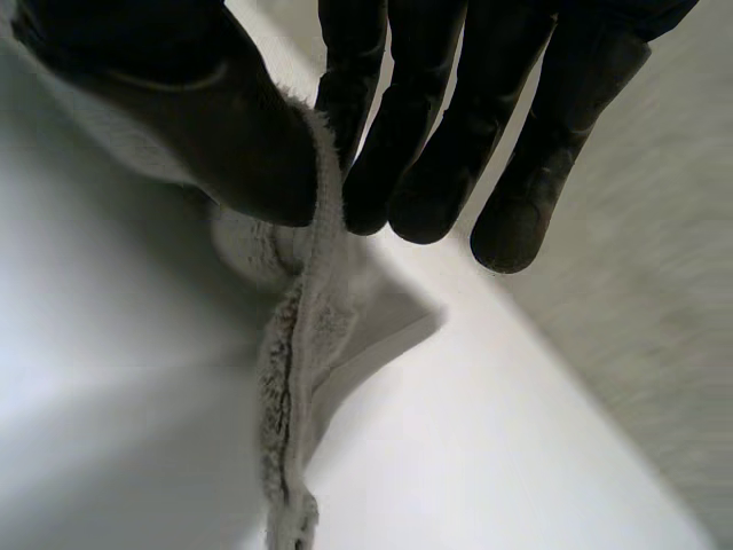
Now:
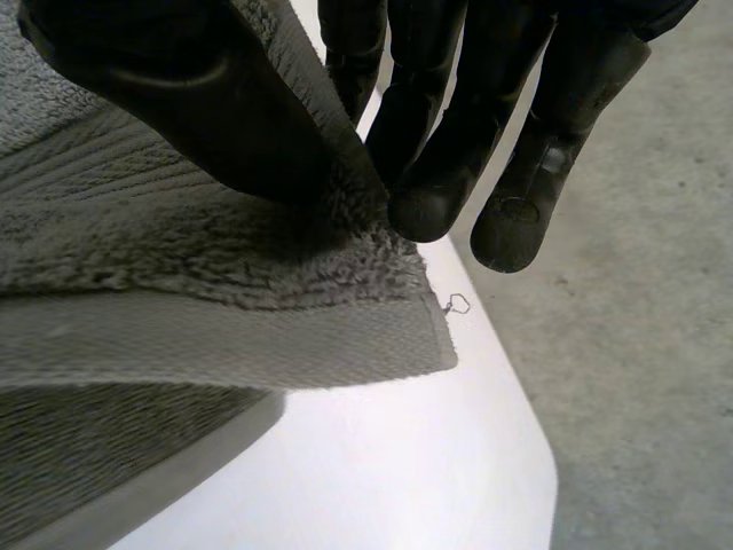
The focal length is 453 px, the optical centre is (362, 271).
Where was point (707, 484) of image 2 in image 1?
out of view
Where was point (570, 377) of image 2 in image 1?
[695, 445]
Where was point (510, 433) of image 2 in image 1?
[651, 514]
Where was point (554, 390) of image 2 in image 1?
[683, 461]
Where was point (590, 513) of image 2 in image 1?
out of view
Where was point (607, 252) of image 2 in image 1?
[691, 316]
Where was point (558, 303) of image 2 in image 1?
[657, 372]
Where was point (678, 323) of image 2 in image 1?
out of view
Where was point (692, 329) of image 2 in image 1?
out of view
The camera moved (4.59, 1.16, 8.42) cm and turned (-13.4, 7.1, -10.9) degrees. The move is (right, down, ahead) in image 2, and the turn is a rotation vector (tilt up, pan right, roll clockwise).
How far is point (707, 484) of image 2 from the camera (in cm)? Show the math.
Match in image 1: out of view, so can't triangulate
Depth ≈ 54.0 cm
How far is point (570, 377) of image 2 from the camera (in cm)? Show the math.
Match in image 1: (695, 445)
Lens distortion: small
Without the rotation = (695, 445) rotated by (13.4, -7.1, 10.9) degrees = (574, 370)
Parallax in y = 370 - 377 = -7 px, too small to triangulate
Depth ≈ 58.5 cm
